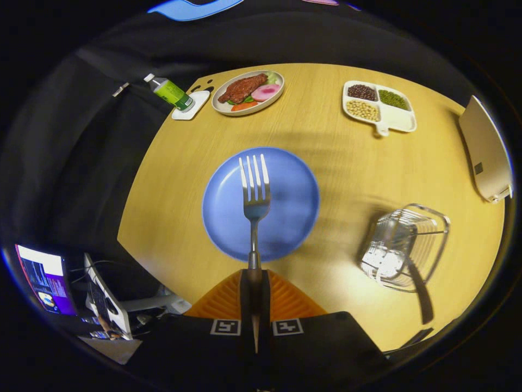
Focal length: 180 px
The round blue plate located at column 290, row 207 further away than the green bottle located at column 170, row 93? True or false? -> false
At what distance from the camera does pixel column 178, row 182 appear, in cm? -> 39.7 cm.
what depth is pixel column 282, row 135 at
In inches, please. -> 13.1 in.
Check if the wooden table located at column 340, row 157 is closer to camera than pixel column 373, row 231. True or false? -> false
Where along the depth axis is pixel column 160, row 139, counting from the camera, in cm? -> It's 50.2 cm away.
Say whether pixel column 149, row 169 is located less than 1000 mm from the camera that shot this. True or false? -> true
